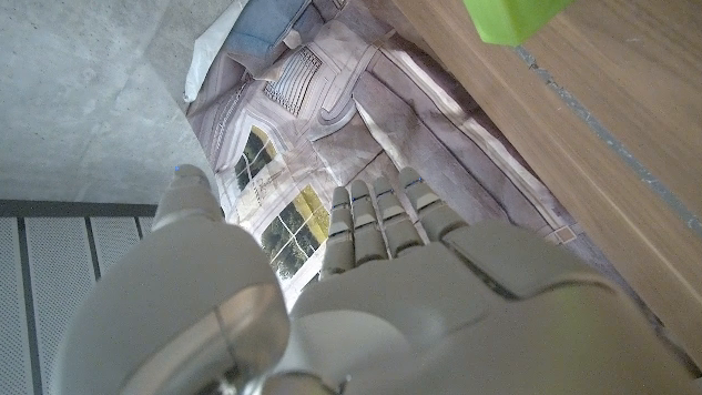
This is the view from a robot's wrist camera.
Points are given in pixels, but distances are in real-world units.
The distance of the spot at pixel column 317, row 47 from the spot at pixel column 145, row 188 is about 1232 mm.
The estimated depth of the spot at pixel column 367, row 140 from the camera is 675 mm.
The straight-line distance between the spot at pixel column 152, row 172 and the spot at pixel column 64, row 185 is 314 mm.
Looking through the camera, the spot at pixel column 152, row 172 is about 1259 mm away.
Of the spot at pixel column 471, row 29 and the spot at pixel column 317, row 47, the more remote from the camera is the spot at pixel column 317, row 47.
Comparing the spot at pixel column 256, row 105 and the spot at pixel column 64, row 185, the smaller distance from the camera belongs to the spot at pixel column 256, row 105.
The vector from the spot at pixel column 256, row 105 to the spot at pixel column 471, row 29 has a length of 669 mm.
